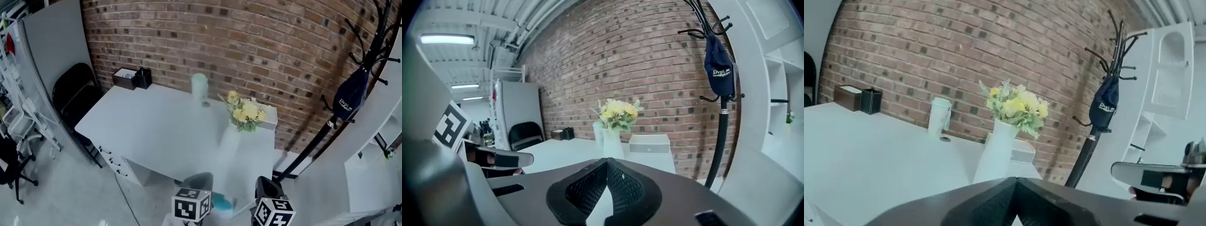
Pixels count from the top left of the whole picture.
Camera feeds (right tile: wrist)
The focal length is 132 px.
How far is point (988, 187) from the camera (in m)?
0.09
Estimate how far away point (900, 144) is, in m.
0.43
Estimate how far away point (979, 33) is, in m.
0.64
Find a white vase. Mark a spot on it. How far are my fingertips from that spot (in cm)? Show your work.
Where the fingertips would meet: at (1021, 175), depth ≈ 11.0 cm
White vase: at (998, 152), depth ≈ 35.3 cm
Forward = object depth − fingertip depth = 35.3 − 11.0 = 24.3 cm
Right of the fingertips ≈ -4.7 cm
Down from the fingertips ≈ 5.0 cm
Total distance = √(forward² + right² + down²) = √(24.3² + (-4.7)² + 5.0²) = 25.3 cm
